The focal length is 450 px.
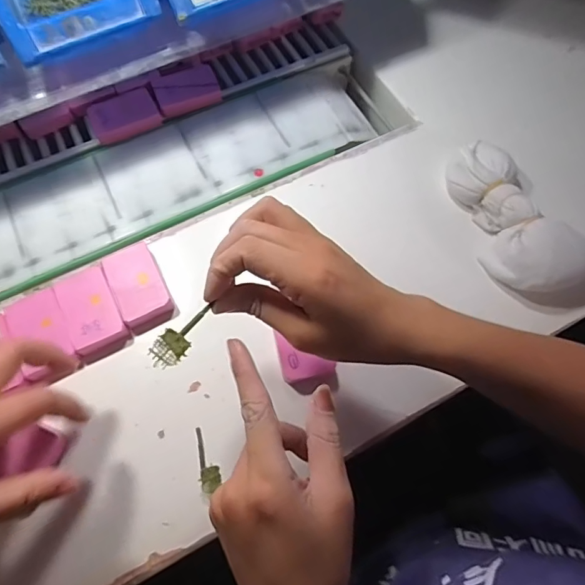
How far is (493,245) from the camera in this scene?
1.406ft

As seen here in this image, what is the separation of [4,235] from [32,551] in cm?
27.5

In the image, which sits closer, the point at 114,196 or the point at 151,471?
the point at 151,471

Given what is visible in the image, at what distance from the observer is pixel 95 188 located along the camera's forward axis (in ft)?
1.45

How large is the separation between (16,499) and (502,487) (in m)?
0.47

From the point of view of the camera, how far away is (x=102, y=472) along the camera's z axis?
36.4 centimetres

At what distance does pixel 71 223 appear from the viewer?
0.43m

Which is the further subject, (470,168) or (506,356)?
(470,168)

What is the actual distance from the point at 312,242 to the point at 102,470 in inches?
10.08

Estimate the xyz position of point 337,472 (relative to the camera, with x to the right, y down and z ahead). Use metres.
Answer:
(0.024, 0.098, 0.261)

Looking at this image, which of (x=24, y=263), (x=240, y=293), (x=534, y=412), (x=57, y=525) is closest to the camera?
(x=240, y=293)

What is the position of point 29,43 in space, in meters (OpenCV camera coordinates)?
(-0.209, -0.198, 0.327)

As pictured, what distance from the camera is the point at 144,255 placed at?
0.41 m

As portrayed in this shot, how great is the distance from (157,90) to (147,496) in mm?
404

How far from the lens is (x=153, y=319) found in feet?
1.32

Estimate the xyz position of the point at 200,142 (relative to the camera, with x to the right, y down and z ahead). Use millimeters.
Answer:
(-100, -164, 465)

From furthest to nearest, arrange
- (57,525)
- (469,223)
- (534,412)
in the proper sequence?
(469,223) → (57,525) → (534,412)

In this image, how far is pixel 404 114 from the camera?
0.51 m

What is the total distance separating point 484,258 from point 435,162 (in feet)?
0.37

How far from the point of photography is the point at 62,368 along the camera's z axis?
32.5 centimetres

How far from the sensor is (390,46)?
0.55 meters

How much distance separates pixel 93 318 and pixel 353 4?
1.619 feet
